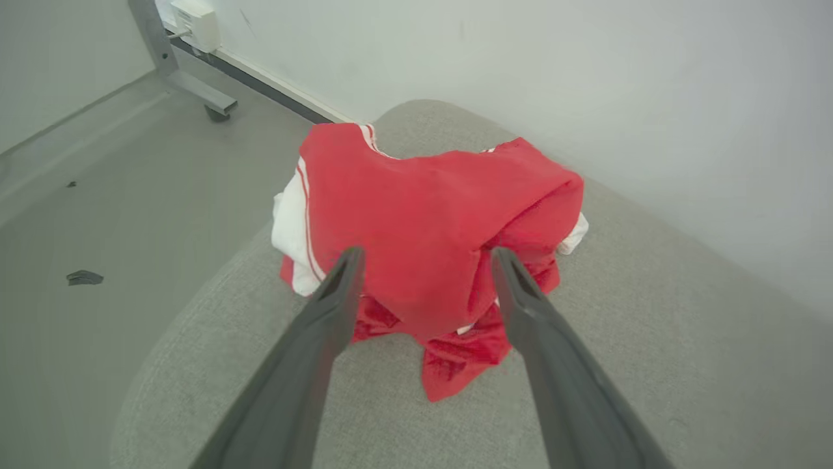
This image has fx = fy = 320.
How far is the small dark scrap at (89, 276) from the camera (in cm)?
51.0
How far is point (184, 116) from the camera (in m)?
0.746
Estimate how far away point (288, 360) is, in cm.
6.5
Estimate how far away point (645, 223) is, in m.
0.390
